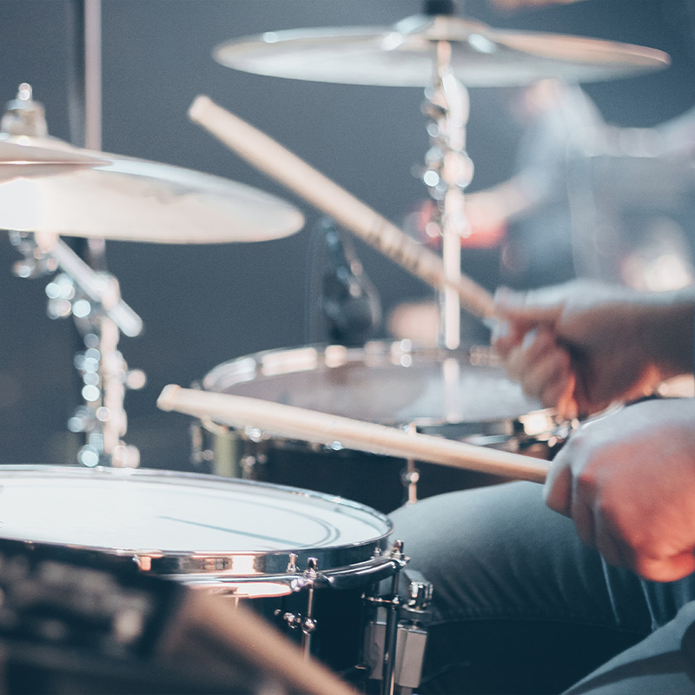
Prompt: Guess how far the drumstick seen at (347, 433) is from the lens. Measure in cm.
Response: Estimated at 93.1 cm.

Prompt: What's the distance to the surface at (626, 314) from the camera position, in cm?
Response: Roughly 110.9 cm.

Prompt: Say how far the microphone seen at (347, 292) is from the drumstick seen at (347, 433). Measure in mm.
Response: Roughly 473 mm in a straight line.

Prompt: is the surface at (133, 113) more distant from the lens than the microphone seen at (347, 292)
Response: Yes.

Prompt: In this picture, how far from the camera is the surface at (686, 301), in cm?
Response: 107.5 cm.

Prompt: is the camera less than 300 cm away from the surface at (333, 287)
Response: Yes.

